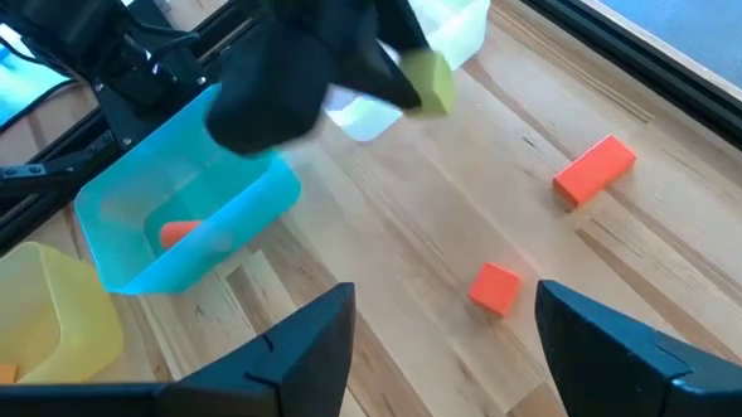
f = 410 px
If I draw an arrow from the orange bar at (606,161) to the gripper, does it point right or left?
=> Left
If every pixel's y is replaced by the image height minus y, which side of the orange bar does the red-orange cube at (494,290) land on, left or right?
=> Left
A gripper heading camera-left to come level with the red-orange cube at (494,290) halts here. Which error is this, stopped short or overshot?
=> Overshot
